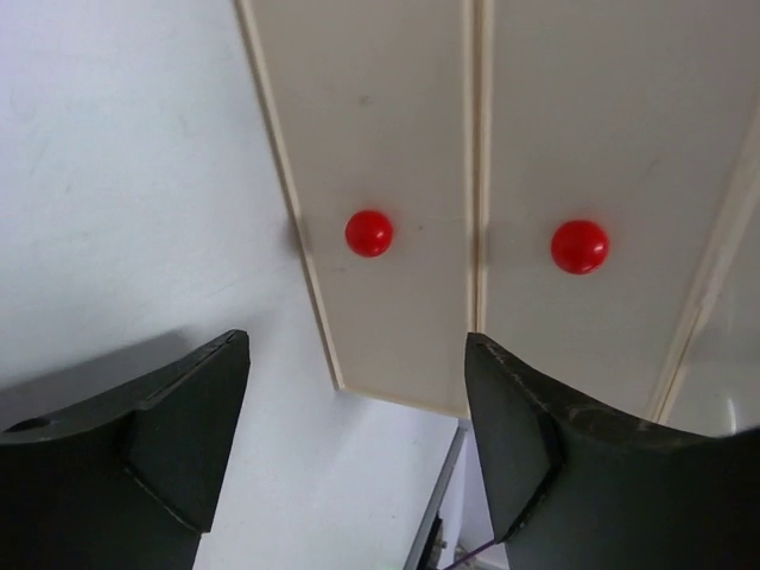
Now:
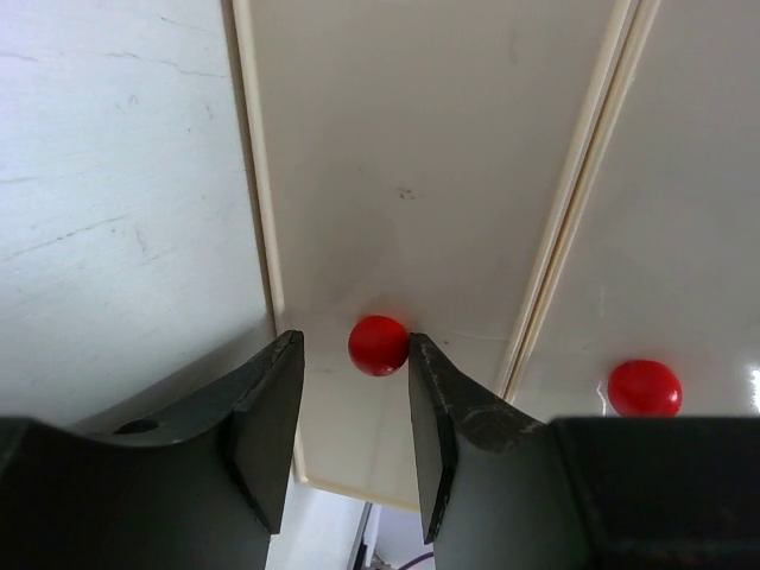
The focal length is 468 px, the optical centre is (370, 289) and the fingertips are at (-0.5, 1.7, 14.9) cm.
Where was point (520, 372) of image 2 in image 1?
[483, 247]
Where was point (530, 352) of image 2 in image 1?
[485, 226]
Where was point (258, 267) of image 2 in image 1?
[276, 182]
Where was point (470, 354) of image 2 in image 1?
[442, 236]
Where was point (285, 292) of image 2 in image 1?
[300, 201]
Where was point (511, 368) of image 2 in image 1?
[473, 244]
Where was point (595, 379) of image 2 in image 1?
[542, 245]
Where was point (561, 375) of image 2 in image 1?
[512, 245]
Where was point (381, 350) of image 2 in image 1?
[370, 236]
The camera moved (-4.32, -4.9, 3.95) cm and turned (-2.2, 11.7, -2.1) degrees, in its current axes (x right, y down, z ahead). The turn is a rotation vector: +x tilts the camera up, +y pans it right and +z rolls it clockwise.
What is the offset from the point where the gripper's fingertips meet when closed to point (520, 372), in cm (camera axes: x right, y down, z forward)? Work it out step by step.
Match in image 1: (483, 247)
Lens distortion: small
Without the rotation = (483, 247) rotated by (2.2, -11.7, 2.1) degrees = (387, 233)
Parallax in y = 233 - 372 = -139 px
Pixels from centre = 233 - 289 = -56 px
Depth = (focal length * move down - pixels from centre * move ahead) / parallax = (468 * (-4.9) - (-56) * 3.95) / (-139) = (-2293.2 - (-221.2)) / (-139) = -2072 / (-139) = 14.9 cm
Right of the camera = (x - centre x) * depth / focal length = (520 - 370) * 14.9 / 468 = 4.8 cm
Down from the camera = (y - centre y) * depth / focal length = (372 - 289) * 14.9 / 468 = 2.6 cm
Offset = (right, down, depth) - fingertips = (4.8, 2.6, 14.9) - (-0.5, 1.7, 14.9) = (5.3, 0.9, 0.0) cm
Between the fingers? no
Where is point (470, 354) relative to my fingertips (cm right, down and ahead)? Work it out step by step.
Match in image 1: (442, 236)
Lens distortion: small
Without the rotation = (442, 236) rotated by (2.2, -11.7, 2.1) degrees = (348, 219)
Parallax in y = 219 - 354 = -135 px
Pixels from centre = 219 - 289 = -70 px
Depth = (focal length * move down - pixels from centre * move ahead) / parallax = (468 * (-4.9) - (-70) * 3.95) / (-135) = (-2293.2 - (-276.5)) / (-135) = -2016.7 / (-135) = 14.9 cm
Right of the camera = (x - centre x) * depth / focal length = (470 - 370) * 14.9 / 468 = 3.2 cm
Down from the camera = (y - centre y) * depth / focal length = (354 - 289) * 14.9 / 468 = 2.1 cm
Offset = (right, down, depth) - fingertips = (3.2, 2.1, 14.9) - (-0.5, 1.7, 14.9) = (3.7, 0.4, 0.0) cm
Between the fingers? maybe
